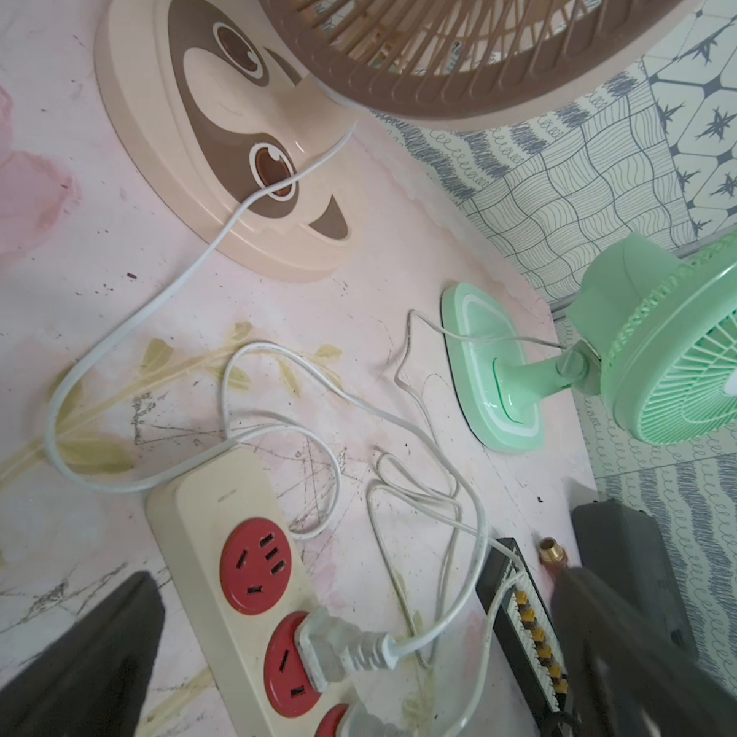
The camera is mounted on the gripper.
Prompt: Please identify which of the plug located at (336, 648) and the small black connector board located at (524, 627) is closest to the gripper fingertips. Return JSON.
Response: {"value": "plug"}

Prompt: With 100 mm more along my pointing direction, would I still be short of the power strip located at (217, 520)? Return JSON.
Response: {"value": false}

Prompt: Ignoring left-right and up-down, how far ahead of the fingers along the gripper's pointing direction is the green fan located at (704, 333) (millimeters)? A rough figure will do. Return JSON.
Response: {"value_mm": 212}

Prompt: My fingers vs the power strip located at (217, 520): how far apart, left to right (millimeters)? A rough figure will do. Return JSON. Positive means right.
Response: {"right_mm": -62}

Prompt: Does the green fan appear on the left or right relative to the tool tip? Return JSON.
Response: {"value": "right"}

